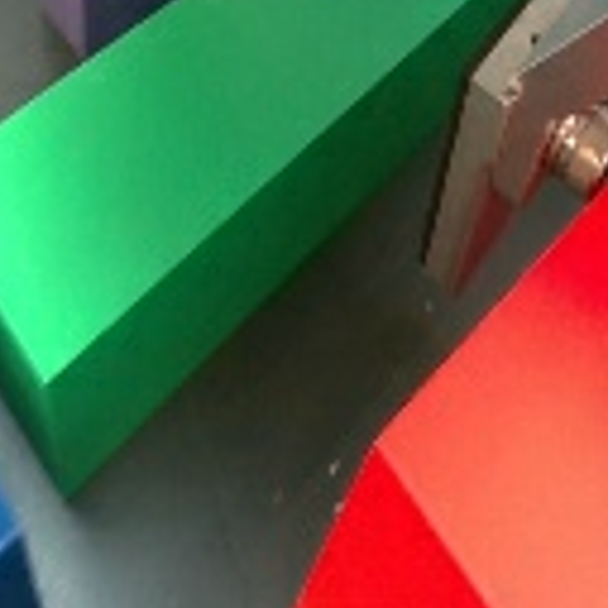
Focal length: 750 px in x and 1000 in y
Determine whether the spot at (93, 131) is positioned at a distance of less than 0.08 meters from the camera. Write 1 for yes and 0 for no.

0

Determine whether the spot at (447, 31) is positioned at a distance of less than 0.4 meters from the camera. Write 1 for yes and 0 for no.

1

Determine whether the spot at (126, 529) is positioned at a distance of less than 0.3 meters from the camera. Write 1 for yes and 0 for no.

1

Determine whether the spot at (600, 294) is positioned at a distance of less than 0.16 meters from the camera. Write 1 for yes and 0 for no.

1

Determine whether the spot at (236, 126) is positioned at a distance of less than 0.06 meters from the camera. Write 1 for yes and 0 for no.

0

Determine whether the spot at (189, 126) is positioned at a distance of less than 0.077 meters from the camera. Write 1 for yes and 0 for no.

0

